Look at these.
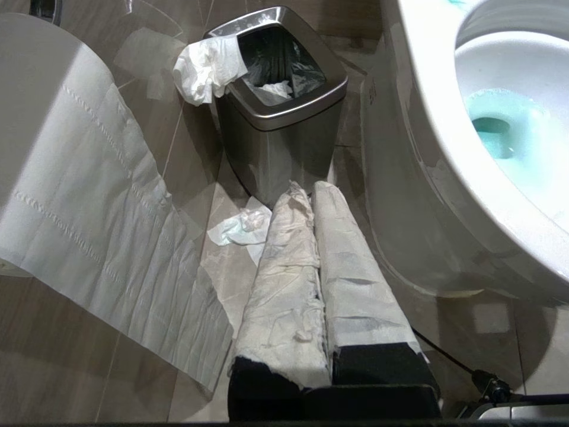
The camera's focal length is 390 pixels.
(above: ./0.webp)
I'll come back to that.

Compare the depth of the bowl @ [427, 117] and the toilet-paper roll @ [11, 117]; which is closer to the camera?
toilet-paper roll
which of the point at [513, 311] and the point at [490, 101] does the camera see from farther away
point at [513, 311]
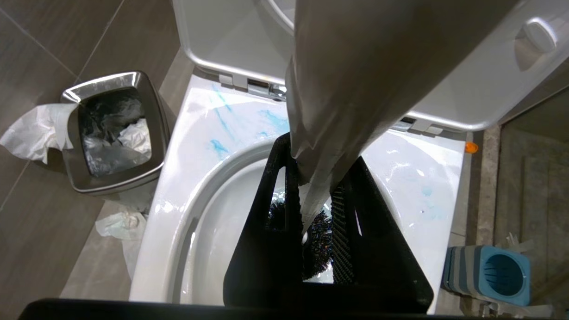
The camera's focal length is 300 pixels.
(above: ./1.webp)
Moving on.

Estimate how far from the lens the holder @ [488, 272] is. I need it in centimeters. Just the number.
61.4
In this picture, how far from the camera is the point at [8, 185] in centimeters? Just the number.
51.3
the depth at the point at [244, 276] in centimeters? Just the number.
7.2
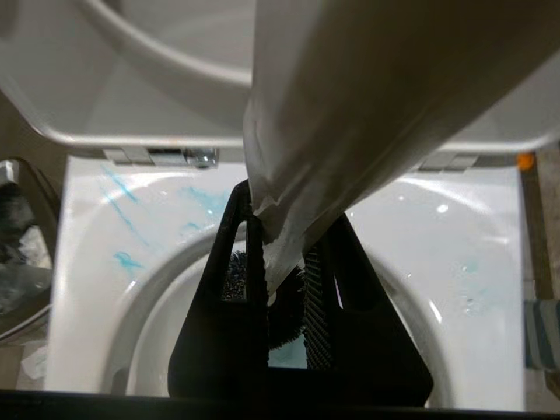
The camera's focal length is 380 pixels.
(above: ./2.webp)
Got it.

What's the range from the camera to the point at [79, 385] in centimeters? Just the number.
28.9
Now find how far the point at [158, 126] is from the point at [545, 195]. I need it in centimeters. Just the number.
71.5
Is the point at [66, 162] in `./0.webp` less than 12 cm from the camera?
Nope
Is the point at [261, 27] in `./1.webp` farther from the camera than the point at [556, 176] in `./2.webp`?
Nope
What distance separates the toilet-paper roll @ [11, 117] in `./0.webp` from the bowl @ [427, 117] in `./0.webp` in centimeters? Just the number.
36.5
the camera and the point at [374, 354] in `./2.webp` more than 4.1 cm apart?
Yep
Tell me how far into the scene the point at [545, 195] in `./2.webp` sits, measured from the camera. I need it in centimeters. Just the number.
71.4
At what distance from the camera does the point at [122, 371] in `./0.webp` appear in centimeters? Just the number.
44.1
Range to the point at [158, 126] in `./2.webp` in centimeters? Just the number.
28.2
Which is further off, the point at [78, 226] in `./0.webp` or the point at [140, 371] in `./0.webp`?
point at [140, 371] in `./0.webp`
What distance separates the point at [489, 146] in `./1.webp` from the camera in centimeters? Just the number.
81.5
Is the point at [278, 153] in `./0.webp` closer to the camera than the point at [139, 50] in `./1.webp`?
Yep
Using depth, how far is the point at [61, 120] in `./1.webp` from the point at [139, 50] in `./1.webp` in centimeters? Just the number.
32.2
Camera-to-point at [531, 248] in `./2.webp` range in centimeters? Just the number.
72.3
